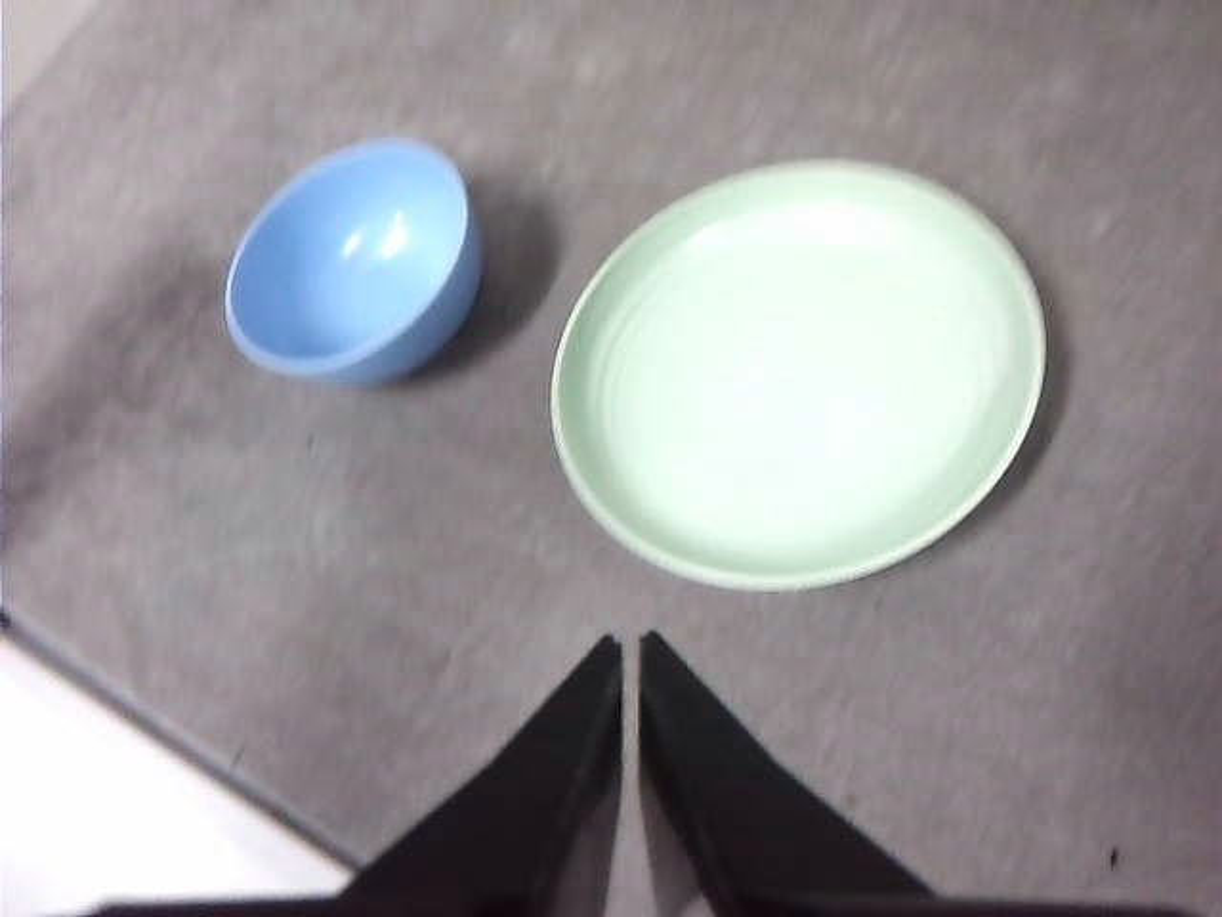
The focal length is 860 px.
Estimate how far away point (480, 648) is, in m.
0.371
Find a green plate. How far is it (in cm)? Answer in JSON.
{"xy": [799, 367], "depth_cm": 37.6}
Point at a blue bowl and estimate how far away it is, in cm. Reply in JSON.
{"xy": [354, 276], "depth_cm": 47.8}
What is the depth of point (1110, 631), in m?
0.300
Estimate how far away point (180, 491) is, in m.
0.465
